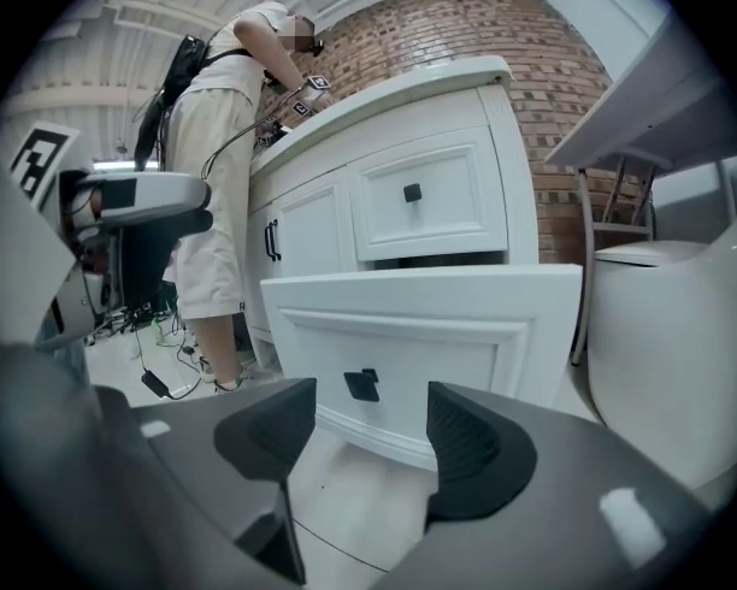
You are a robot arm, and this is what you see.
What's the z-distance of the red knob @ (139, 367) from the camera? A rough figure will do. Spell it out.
No red knob visible
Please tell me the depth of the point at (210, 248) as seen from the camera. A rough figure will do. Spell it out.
Three hundred fifty-seven millimetres
